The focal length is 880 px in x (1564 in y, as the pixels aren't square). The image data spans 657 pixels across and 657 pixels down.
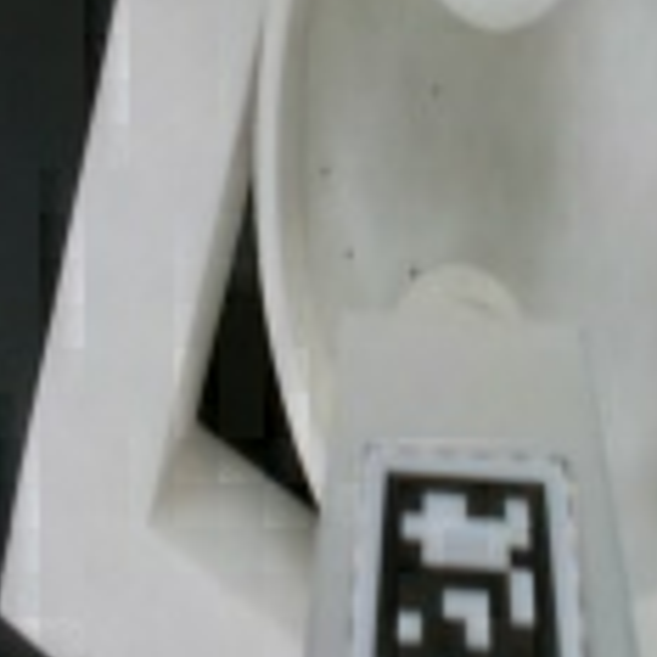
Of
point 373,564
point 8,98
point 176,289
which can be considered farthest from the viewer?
point 8,98

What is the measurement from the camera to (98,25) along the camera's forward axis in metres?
0.165

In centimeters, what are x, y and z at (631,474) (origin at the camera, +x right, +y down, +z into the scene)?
(5.4, 1.5, 15.5)

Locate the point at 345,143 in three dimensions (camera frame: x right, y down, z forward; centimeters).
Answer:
(0.3, -1.8, 15.4)

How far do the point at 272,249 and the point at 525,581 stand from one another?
54 mm

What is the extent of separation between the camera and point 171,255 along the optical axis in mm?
139

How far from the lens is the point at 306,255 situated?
155 mm

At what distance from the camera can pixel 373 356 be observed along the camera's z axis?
123mm

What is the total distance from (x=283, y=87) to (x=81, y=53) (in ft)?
0.157

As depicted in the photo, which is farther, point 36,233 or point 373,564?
point 36,233

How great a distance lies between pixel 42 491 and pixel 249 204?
0.045 metres

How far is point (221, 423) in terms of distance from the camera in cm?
17.2

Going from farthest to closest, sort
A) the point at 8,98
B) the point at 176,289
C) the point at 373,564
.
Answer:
the point at 8,98, the point at 176,289, the point at 373,564

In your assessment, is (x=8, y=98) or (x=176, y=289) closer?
(x=176, y=289)

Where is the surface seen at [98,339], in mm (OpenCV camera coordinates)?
(-36, 1, 142)

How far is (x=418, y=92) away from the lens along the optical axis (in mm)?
151

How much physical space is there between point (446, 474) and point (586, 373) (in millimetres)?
24

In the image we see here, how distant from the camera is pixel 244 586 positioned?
0.149 meters

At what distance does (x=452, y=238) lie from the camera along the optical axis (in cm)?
15.4

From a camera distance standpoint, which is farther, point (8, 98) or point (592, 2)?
point (8, 98)

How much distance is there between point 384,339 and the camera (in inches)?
4.93

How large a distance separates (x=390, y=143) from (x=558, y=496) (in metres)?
0.058
